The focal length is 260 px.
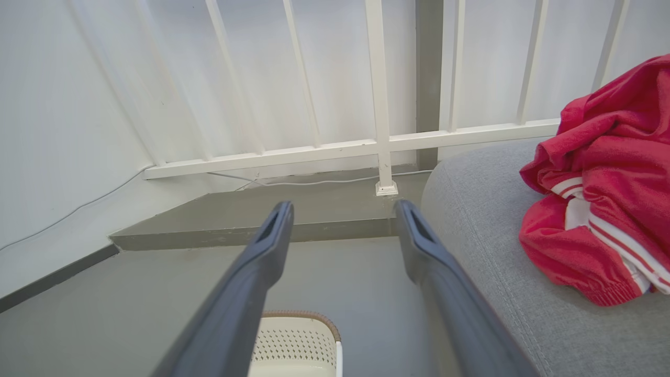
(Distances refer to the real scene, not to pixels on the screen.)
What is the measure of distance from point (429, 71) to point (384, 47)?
17.2cm

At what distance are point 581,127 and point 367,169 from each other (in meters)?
0.810

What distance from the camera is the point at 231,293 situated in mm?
68

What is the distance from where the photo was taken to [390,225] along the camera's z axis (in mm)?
759

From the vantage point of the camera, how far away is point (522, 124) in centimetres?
71.1

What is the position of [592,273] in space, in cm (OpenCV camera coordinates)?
(20.4, 6.8, 19.4)

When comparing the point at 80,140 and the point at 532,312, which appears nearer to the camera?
the point at 532,312

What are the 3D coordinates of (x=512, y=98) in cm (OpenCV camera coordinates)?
(62.9, -31.6, 88.9)

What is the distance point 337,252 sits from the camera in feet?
2.520

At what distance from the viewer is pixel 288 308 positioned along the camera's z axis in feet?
2.091

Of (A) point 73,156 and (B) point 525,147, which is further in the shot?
(A) point 73,156

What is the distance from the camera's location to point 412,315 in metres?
0.570

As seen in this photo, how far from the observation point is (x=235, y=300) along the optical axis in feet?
0.218

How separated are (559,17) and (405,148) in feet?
2.105

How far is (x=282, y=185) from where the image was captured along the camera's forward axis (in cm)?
102.8

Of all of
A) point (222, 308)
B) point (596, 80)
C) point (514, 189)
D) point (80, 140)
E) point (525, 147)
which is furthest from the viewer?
point (80, 140)

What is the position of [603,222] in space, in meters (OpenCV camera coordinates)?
(0.214, 0.028, 0.194)

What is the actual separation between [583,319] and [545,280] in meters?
0.042

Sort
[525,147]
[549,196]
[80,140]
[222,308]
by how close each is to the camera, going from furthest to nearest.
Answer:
[80,140], [525,147], [549,196], [222,308]

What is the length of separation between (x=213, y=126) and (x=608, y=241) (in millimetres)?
1144

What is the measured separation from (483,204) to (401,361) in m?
0.360

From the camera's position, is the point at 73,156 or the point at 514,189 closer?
the point at 514,189

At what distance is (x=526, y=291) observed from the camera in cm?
24.0
